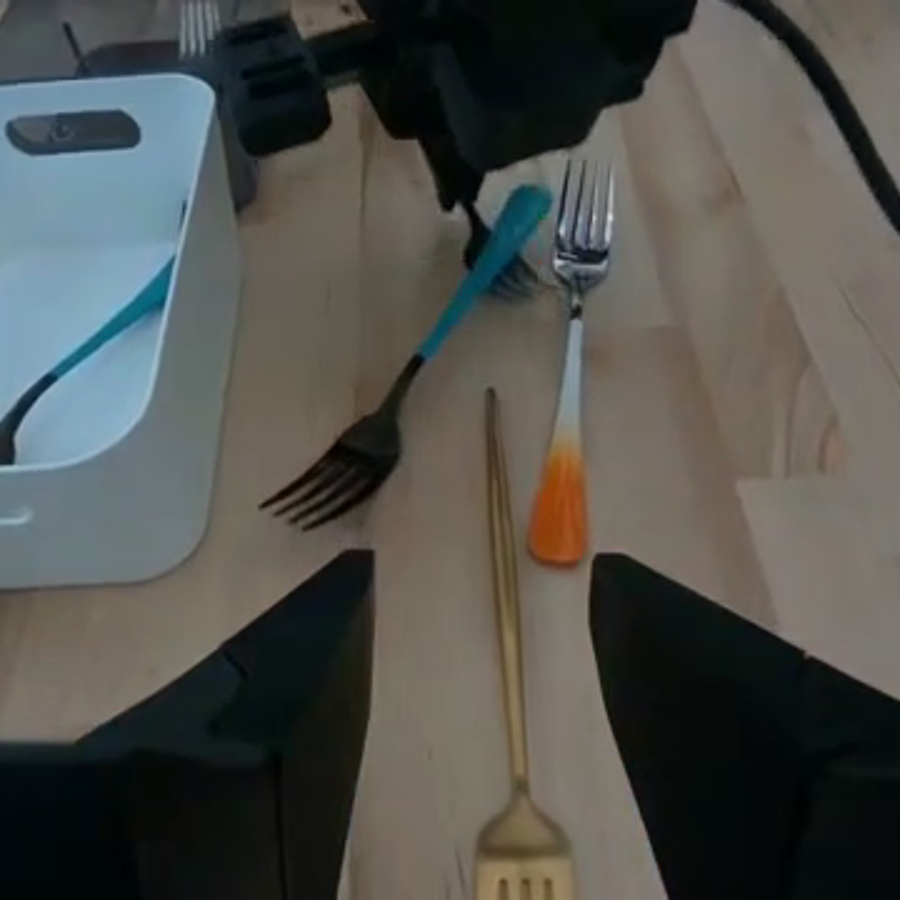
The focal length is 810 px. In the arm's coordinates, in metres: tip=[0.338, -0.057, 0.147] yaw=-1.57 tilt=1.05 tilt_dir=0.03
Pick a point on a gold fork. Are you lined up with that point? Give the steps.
Gold fork: pixel (526, 853)
Where the gripper would land if it went straight down: (490, 877)
Error right in the picture ≈ 0.011 m
Error up in the picture ≈ 0.007 m
Picture right, in the arm's axes = (cos(yaw), sin(yaw)) = (cos(-1.57), sin(-1.57)) = (0.001, -1.000)
Picture up, in the arm's axes = (-sin(yaw), cos(yaw)) = (1.000, 0.001)
Move = error right · picture right + error up · picture up = 0.011 · (0.001, -1.000) + 0.007 · (1.000, 0.001) = (0.007, -0.011) m
Target = tip + move = (0.338, -0.057) + (0.007, -0.011) = (0.345, -0.068) m
Distance to move = √(0.007² + (-0.011)²) = 0.013 m
Lined up (within 0.02 m)? 0.013 < 0.02, so yes
